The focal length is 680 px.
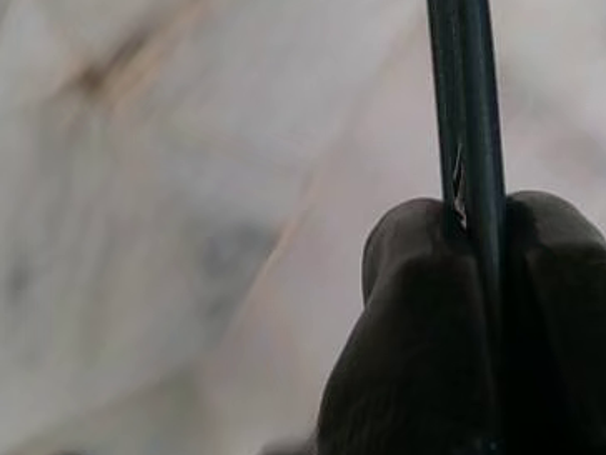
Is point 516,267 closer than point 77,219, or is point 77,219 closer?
point 516,267

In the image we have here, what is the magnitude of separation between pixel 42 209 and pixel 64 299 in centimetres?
9.8

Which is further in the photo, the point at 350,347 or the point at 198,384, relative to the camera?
the point at 198,384

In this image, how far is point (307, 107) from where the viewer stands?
26.73 inches

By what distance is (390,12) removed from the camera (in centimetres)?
67.2

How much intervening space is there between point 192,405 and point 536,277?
644mm

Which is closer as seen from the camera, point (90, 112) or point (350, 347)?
point (350, 347)

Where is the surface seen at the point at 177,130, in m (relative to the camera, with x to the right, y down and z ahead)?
(-0.127, -0.099, 0.704)

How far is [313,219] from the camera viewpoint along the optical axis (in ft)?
2.19

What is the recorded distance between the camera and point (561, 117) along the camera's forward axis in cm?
62.9

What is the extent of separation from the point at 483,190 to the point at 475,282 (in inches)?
0.59

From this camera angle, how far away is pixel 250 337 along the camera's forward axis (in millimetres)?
670

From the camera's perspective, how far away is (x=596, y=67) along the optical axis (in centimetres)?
62.6

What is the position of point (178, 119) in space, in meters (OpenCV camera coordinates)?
(-0.126, -0.112, 0.705)

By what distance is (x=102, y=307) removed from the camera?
70.2 cm

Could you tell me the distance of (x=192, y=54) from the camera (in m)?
0.71

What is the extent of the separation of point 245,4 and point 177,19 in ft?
0.25

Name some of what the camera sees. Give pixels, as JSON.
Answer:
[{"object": "thin dark wire hanger", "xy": [461, 9]}]
